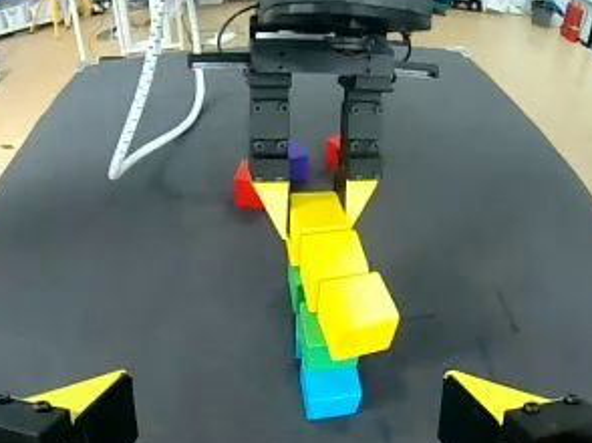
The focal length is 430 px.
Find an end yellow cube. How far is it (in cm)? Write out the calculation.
Location: (315, 212)
Edges: (288, 228), (349, 228)
Apparent size = 349 - 288 = 61 px
Actual size ≈ 3.3 cm
Depth = focal length * actual size / apparent size = 430 * 3.3 / 61 = 23.3 cm
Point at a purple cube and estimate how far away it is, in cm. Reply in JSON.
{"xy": [301, 168], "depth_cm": 39.2}
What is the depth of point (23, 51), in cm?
301.6
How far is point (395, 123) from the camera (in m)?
0.483
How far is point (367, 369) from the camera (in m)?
0.264
